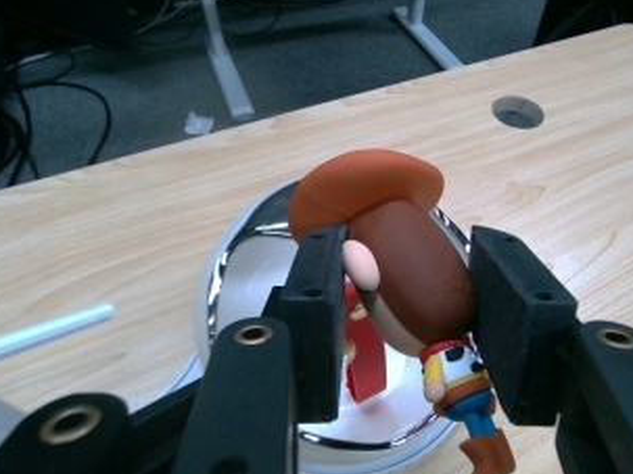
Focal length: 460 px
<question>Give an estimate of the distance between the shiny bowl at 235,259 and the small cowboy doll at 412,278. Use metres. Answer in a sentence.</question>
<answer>I get 0.111 meters.</answer>
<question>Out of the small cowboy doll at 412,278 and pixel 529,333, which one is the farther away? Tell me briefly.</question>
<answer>The small cowboy doll at 412,278, I'd say.</answer>
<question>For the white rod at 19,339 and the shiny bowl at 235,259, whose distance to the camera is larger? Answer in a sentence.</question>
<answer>The farther one is the shiny bowl.</answer>
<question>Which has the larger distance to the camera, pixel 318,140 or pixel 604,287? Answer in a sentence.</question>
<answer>Pixel 318,140 is further away.</answer>
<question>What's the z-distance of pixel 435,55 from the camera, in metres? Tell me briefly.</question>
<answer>1.605 meters or so.</answer>
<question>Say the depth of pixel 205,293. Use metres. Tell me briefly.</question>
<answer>Close to 0.188 meters.</answer>
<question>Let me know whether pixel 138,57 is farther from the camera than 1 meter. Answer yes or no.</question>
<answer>Yes</answer>
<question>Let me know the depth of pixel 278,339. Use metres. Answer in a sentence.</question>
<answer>That's 0.069 meters.</answer>
